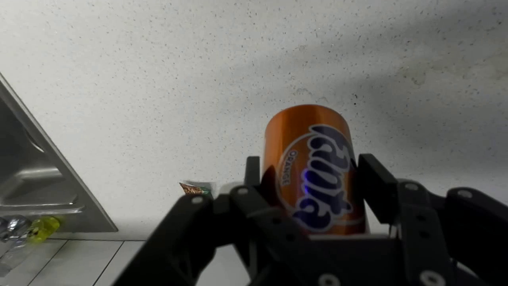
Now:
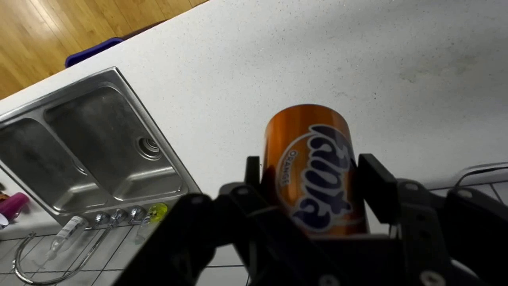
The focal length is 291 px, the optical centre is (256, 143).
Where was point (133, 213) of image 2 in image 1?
[12, 225]
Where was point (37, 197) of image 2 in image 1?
out of view
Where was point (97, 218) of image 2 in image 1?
out of view
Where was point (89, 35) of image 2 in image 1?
out of view
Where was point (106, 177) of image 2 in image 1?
out of view
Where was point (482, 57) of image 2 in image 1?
out of view
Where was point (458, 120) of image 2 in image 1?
[479, 153]
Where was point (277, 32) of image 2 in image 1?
out of view
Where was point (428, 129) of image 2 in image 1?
[430, 161]
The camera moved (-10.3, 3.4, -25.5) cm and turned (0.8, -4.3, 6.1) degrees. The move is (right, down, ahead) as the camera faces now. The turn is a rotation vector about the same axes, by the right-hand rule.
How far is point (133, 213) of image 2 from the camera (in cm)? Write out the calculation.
Match in image 1: (12, 225)
Lens distortion: small
With the camera's turn undone = (12, 225) rotated by (-0.8, 4.3, -6.1) degrees = (56, 248)
Disparity in x = 56 - 133 = -77 px
Pixels from centre = 56 - 256 = -200 px
Depth = (focal length * move right - pixels from centre * move ahead) / disparity = (291 * (-10.3) - (-200) * (-25.5)) / (-77) = (-2997.3 - 5100) / (-77) = -8097.3 / (-77) = 105.2 cm
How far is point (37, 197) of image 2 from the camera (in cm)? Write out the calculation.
Match in image 1: out of view, so can't triangulate
Depth by eye ~ 118.9 cm
